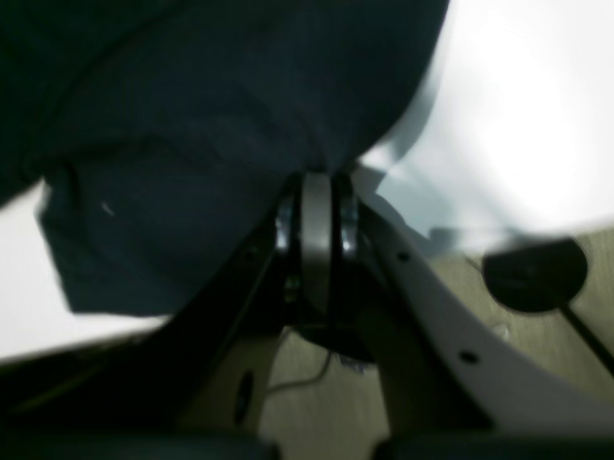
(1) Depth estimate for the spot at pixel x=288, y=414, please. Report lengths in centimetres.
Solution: approx. 105.4 centimetres
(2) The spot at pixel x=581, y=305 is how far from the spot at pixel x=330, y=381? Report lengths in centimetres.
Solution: approx. 64.9 centimetres
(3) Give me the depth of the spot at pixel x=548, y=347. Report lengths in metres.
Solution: approx. 0.791 metres
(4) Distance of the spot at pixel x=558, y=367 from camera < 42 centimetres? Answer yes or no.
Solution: no
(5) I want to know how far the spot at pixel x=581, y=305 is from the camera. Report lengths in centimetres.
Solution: approx. 75.0 centimetres
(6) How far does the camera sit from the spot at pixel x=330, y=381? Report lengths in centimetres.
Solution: approx. 98.3 centimetres
